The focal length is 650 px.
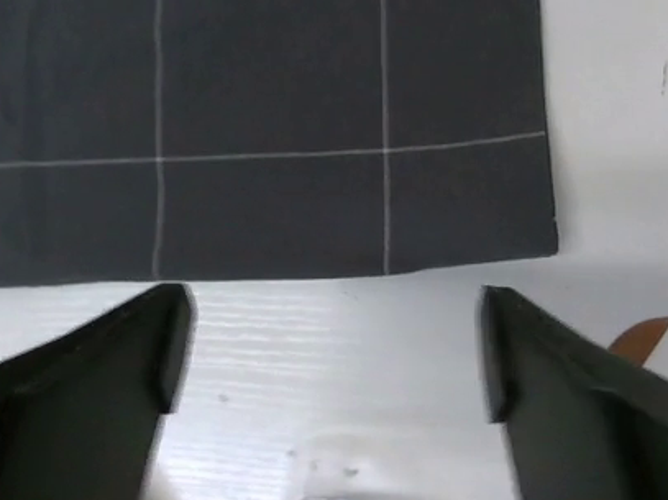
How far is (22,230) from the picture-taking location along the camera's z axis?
29.3 centimetres

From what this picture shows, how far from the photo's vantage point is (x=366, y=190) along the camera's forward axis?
27.3cm

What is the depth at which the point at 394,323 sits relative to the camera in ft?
0.909

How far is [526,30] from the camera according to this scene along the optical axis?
0.854 ft

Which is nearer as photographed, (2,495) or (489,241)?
(2,495)

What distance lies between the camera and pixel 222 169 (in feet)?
0.920

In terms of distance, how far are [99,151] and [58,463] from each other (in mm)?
216

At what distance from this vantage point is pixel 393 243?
0.272 meters

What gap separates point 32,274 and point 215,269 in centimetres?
8.5

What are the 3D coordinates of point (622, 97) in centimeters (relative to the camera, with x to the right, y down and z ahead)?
(11.9, -6.3, 25.8)

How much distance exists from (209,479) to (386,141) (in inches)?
6.64

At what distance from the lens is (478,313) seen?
0.272 metres

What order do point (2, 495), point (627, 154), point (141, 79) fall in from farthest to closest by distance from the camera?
point (141, 79) > point (627, 154) > point (2, 495)

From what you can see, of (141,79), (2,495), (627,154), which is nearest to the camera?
(2,495)

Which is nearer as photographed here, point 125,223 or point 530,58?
point 530,58

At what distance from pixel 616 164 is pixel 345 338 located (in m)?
0.135

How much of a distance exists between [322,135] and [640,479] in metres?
0.221

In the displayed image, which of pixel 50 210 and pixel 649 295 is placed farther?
pixel 50 210

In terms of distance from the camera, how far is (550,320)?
4.64 inches

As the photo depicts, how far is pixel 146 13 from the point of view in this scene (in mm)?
279

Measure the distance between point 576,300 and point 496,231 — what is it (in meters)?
0.044

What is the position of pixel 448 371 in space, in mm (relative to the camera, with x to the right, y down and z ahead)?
(49, 51, 275)

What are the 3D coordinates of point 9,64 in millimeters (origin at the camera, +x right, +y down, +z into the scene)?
(-147, -84, 290)
